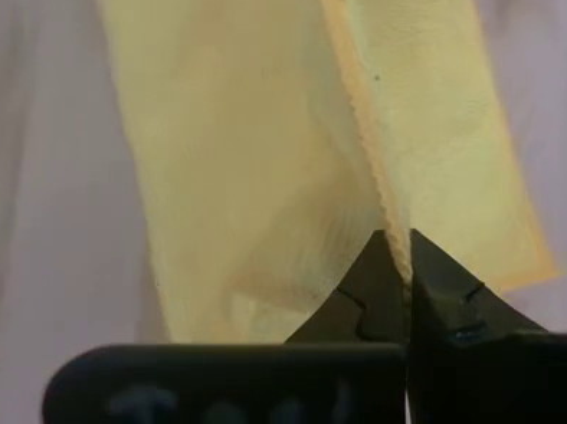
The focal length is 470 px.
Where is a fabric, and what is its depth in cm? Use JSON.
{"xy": [314, 120], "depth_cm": 18.1}
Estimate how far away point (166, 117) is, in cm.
17.1
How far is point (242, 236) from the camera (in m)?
0.17
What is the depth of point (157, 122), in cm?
17.1
